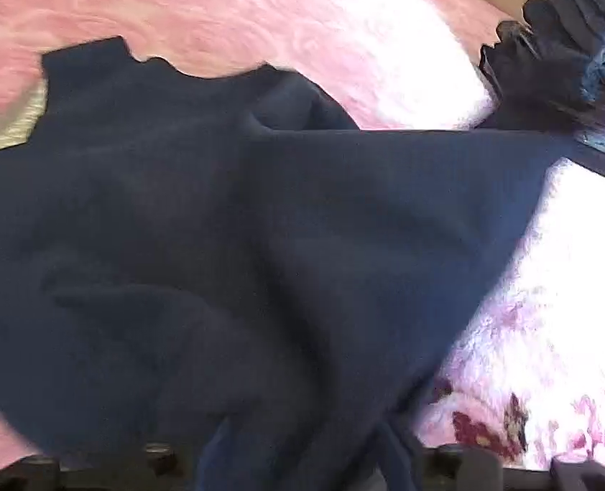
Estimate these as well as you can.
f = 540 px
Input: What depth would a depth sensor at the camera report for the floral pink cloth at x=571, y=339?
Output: About 39.0 cm.
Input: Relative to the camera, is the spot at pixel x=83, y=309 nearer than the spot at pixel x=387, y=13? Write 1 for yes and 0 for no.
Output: 1
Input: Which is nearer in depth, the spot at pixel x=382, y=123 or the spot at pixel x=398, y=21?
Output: The spot at pixel x=382, y=123.
